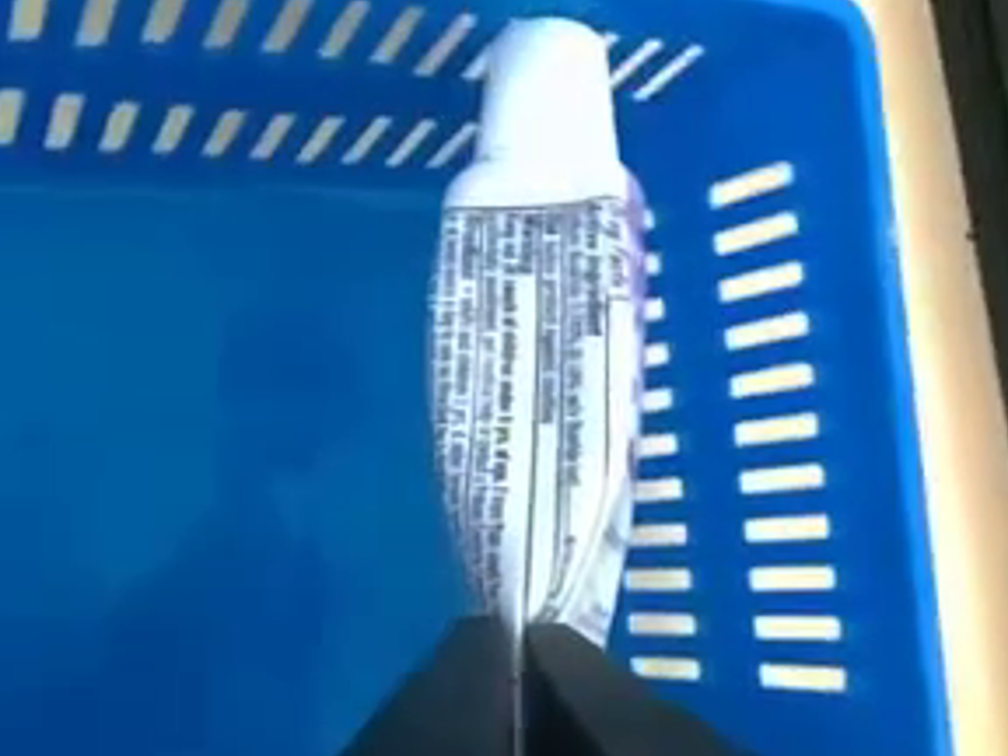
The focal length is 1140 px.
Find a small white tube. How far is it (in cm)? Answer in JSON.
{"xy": [533, 358], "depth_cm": 11.6}
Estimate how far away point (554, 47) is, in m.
0.129
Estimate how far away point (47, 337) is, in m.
0.149
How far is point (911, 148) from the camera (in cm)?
23.1
